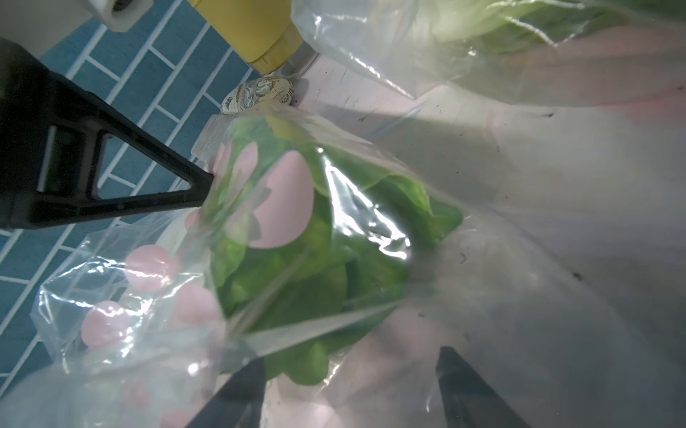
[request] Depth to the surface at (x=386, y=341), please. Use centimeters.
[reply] approx. 12.5 cm
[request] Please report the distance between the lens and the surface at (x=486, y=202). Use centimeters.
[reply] approx. 12.3 cm
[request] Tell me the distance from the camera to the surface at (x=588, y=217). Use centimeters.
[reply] approx. 9.8 cm
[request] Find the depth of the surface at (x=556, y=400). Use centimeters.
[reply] approx. 8.4 cm
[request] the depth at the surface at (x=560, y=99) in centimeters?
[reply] approx. 12.0 cm
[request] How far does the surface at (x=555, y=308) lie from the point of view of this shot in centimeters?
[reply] approx. 9.4 cm
